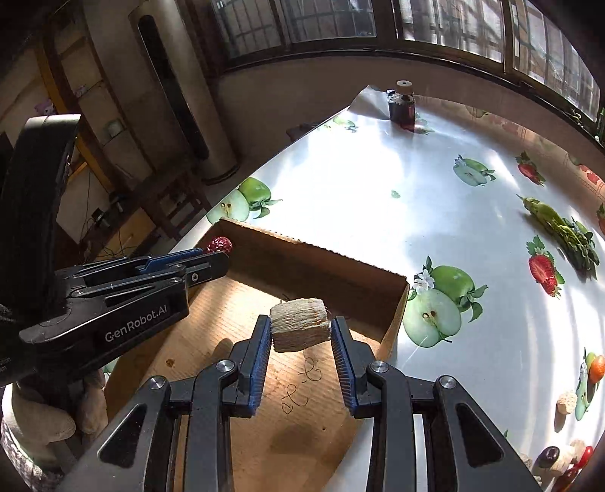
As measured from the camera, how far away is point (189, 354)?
195 millimetres

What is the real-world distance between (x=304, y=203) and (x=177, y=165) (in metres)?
1.277

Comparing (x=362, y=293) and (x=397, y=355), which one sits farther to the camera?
(x=362, y=293)

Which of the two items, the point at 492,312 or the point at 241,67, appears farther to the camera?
the point at 241,67

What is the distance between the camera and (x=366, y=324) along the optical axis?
18.4 cm

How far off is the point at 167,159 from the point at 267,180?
5.470ft

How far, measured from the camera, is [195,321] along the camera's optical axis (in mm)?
215

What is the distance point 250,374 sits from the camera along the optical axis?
0.246 ft

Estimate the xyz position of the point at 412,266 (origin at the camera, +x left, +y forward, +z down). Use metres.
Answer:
(-0.112, 0.209, 0.005)

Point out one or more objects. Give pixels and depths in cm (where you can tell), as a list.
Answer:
- jujube (219, 245)
- box (313, 250): 20.1 cm

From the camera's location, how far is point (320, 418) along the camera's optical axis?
5.81 inches

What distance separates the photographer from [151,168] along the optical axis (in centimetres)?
143.0

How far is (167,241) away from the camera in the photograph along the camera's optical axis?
1.471 m

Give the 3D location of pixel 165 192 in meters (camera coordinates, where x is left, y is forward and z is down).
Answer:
(0.909, 1.347, -0.469)

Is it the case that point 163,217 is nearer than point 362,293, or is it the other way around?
point 362,293

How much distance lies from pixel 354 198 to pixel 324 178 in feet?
0.201

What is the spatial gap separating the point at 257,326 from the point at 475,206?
30.0 cm

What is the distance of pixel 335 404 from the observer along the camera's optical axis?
0.153 meters
